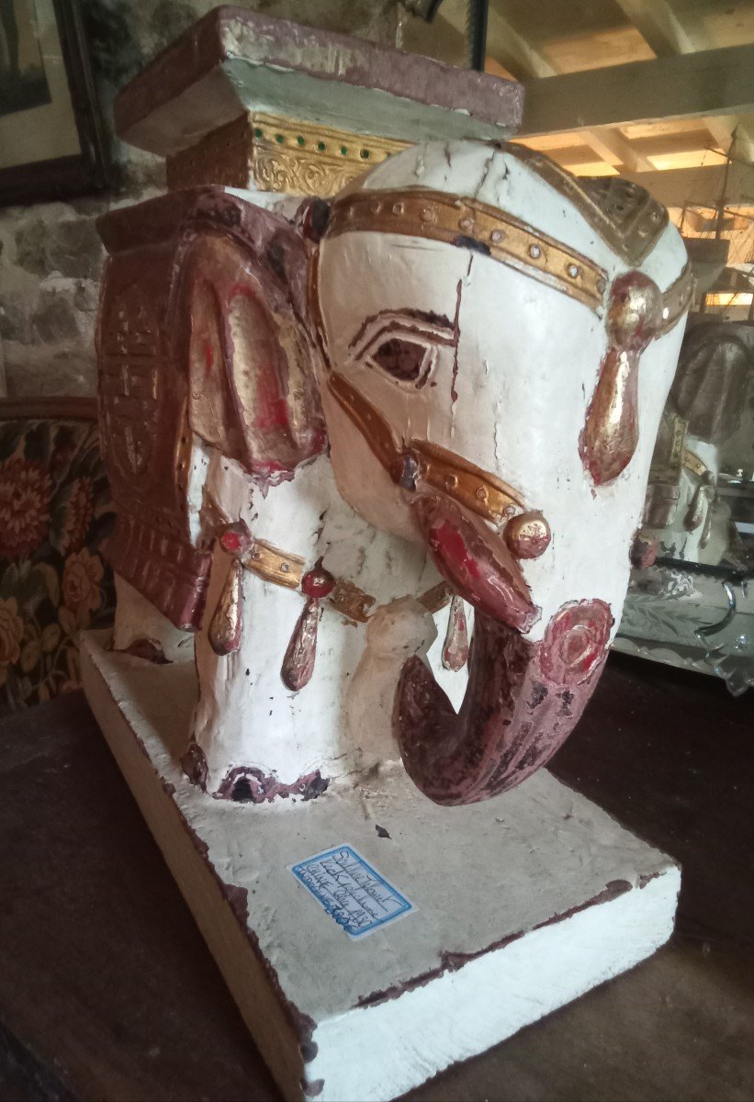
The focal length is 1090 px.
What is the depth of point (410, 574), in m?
0.849
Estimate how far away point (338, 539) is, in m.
0.818
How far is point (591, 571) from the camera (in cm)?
65.8
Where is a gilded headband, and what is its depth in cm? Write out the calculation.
Location: (489, 241)
Opposite edges: (346, 195), (687, 301)
Size in pixels = √((687 − 346)² + (301 − 195)²) = 357 px
Physical size ≈ 19.8 cm
Distance = focal length × physical size ÷ size in pixels = 1090 × 19.8 ÷ 357 = 60.5 cm
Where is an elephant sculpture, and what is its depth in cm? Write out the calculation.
Location: (385, 461)
Opposite edges: (280, 797), (478, 147)
Size in pixels = √((478 − 280)² + (797 − 147)²) = 679 px
Physical size ≈ 44.6 cm
Distance = focal length × physical size ÷ size in pixels = 1090 × 44.6 ÷ 679 = 71.6 cm
